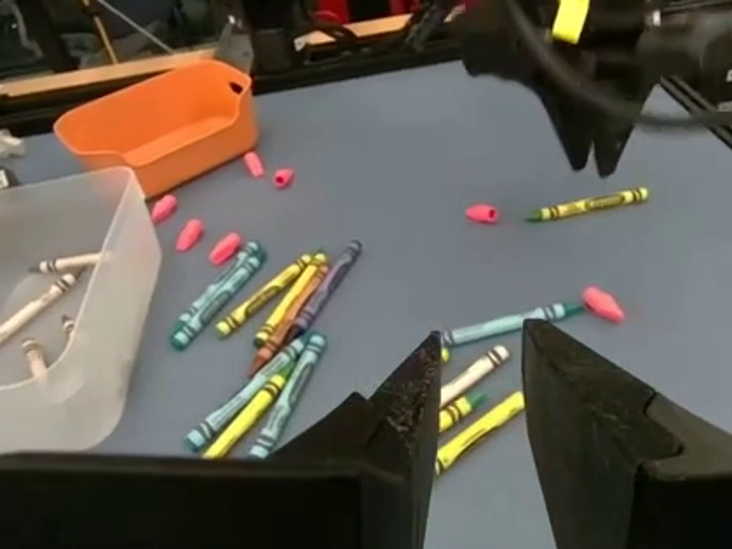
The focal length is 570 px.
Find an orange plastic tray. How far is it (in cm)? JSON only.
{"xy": [171, 128], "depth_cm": 53.8}
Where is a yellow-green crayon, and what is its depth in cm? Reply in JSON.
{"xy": [248, 307], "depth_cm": 35.2}
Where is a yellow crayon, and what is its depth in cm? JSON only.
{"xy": [492, 415], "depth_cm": 27.5}
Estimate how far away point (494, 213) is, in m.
0.39
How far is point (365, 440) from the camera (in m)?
0.06
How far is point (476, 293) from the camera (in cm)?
34.8
